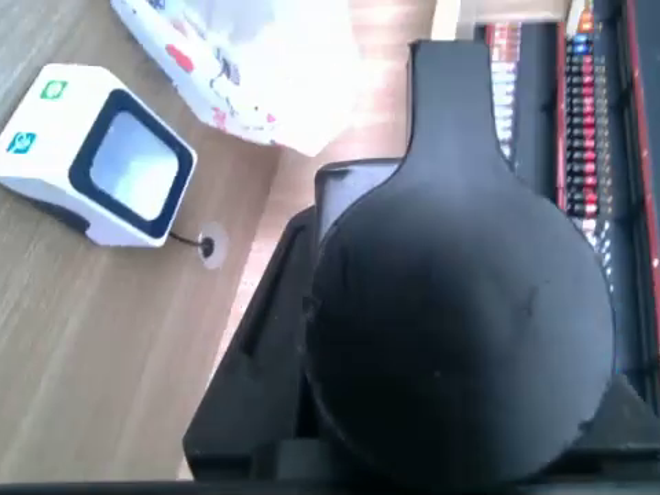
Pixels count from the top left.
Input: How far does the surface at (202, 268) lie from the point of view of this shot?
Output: 533 millimeters
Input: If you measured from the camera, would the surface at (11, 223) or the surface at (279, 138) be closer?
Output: the surface at (11, 223)
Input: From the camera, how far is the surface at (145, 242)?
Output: 355 millimeters
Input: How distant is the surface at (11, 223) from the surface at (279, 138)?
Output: 238 millimeters
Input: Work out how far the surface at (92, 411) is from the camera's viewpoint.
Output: 400 millimeters
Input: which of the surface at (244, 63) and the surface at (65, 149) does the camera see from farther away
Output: the surface at (244, 63)
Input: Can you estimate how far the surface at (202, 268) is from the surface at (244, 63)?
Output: 240 millimeters
